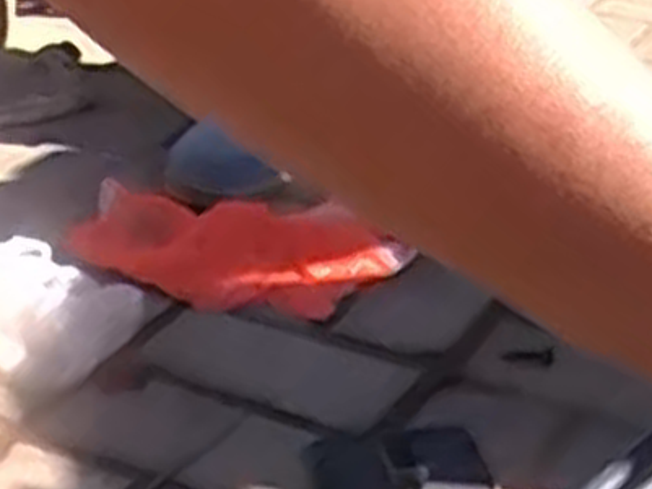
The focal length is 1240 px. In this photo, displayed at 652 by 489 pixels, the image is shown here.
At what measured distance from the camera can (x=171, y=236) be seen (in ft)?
3.197

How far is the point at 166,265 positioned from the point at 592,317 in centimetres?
69.6

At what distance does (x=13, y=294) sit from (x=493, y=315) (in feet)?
1.121

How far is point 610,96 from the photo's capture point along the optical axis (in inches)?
10.34

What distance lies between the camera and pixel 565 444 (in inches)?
30.26

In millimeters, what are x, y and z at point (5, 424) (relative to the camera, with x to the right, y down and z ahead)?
(-199, 112, 772)

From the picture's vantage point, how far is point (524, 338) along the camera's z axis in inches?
33.77

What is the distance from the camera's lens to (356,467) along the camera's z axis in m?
0.733

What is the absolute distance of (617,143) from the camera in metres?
0.258

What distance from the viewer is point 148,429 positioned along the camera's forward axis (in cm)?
78.2

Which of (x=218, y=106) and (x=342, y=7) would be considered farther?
(x=218, y=106)

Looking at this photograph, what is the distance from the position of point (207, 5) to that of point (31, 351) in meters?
0.609

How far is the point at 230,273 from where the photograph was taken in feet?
3.062

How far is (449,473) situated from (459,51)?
50.9 centimetres

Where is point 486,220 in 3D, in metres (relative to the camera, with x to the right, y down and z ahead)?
(0.035, -0.005, 0.270)

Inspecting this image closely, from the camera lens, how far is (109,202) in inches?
40.23

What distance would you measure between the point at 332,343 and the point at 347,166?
59.7 cm

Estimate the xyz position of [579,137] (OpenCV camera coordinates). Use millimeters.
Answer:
(53, -22, 257)

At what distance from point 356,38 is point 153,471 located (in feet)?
1.740
